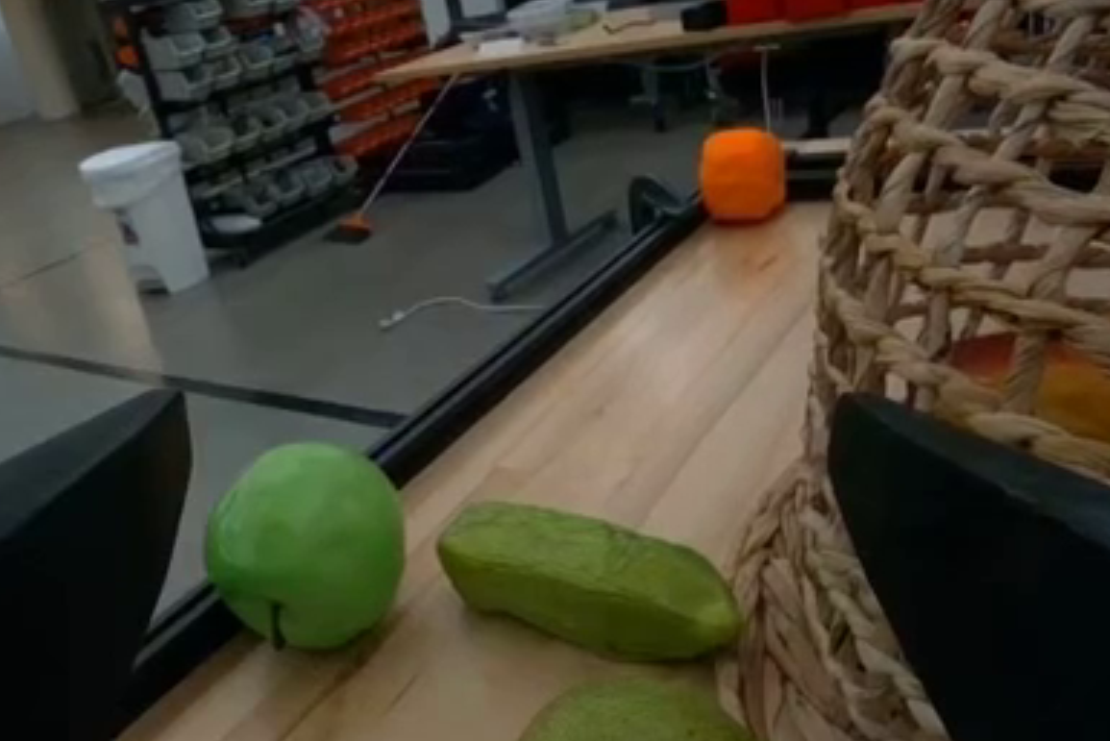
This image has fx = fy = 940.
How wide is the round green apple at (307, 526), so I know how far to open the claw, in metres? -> 0.078 m.
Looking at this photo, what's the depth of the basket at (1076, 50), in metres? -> 0.181 m.
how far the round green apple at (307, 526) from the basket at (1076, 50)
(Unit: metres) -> 0.286 m.
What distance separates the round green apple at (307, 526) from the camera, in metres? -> 0.357 m.
